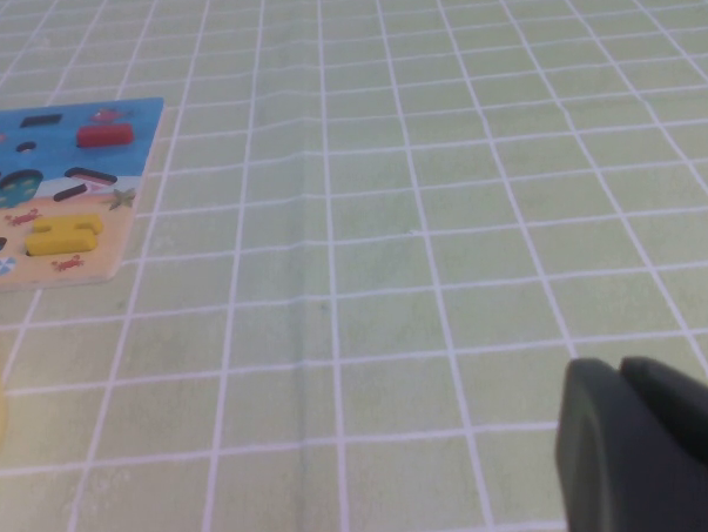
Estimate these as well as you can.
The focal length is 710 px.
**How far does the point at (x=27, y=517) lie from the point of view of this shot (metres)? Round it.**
about 0.26 metres

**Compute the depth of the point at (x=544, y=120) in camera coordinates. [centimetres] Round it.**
about 43 centimetres

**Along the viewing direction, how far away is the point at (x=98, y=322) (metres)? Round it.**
about 0.34 metres

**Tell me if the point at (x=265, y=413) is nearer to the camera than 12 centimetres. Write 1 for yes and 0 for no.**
0

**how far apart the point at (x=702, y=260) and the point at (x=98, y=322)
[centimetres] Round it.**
about 28 centimetres

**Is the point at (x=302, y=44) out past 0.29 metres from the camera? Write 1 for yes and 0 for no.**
1

